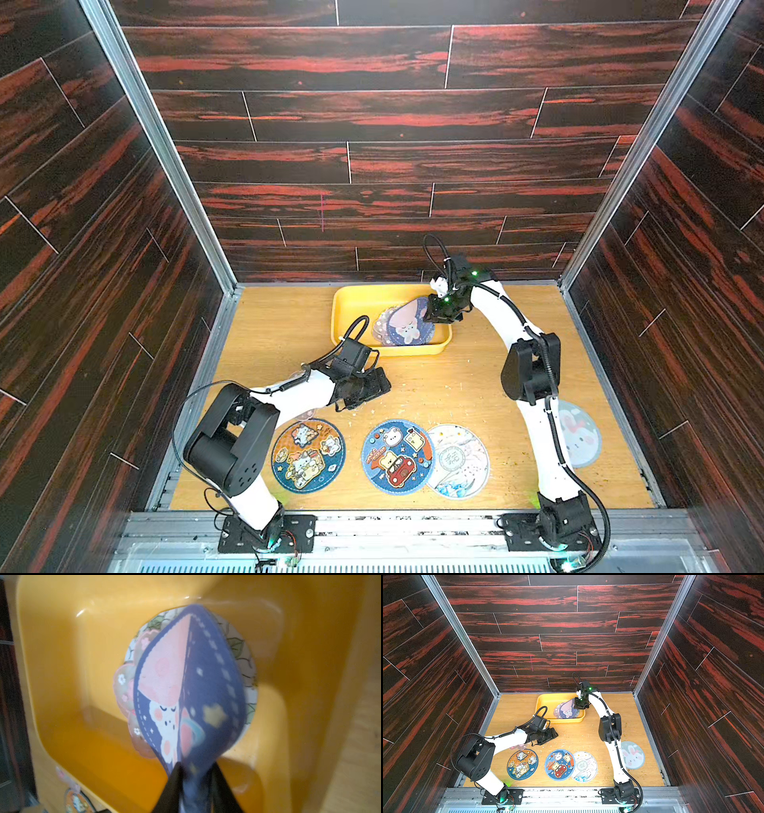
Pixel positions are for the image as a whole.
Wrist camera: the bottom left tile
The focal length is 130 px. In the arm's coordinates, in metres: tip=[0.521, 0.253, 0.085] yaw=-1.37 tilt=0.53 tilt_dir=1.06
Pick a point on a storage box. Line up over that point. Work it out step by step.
Storage box: at (61, 657)
Going straight down, the gripper lands at: (191, 769)
Error right in the image ~ -0.252 m
Error up in the image ~ 0.089 m
Image right, in the arm's axes = (cos(yaw), sin(yaw)) = (cos(-1.37), sin(-1.37)) = (0.199, -0.980)
Image up, in the arm's axes = (-sin(yaw), cos(yaw)) = (0.980, 0.199)
Move = error right * image right + error up * image up = -0.252 * (0.199, -0.980) + 0.089 * (0.980, 0.199) = (0.037, 0.265) m
Goal = tip + move = (0.521, 0.253) + (0.037, 0.265) = (0.558, 0.518) m
Length of the move = sqrt(0.037**2 + 0.265**2) = 0.268 m
Lined up already (within 0.02 m)? 0.268 >= 0.02, so no
